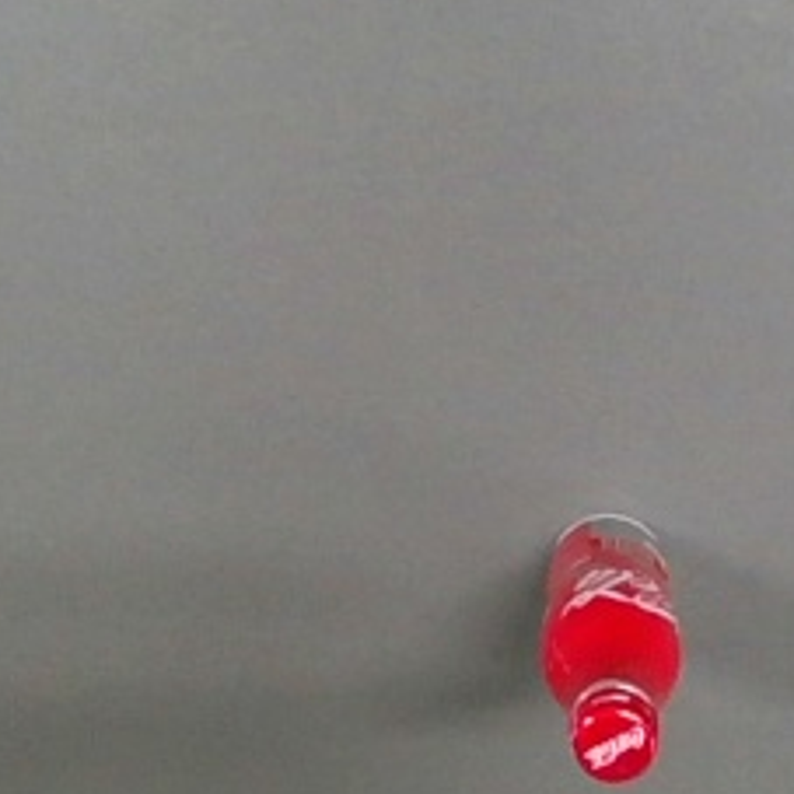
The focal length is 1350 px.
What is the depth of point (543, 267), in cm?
58.2
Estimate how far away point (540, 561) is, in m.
0.61
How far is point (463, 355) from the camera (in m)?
0.59
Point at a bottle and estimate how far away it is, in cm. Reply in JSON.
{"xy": [610, 624], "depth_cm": 48.6}
